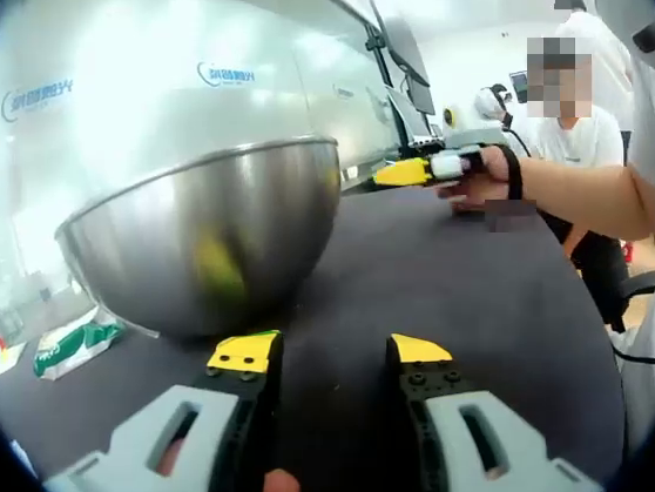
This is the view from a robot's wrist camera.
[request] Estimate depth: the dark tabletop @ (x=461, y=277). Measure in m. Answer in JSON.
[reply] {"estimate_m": 0.189}
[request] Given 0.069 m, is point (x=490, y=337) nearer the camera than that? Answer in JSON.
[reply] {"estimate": false}
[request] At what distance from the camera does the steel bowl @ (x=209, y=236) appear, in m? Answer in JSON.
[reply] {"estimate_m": 0.107}
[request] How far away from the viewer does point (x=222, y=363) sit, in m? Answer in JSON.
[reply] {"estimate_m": 0.083}
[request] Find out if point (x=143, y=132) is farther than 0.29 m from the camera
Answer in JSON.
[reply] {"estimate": true}
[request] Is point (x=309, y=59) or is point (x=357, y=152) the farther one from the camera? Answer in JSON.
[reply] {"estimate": "point (x=357, y=152)"}
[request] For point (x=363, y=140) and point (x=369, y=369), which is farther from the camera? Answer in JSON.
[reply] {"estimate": "point (x=363, y=140)"}
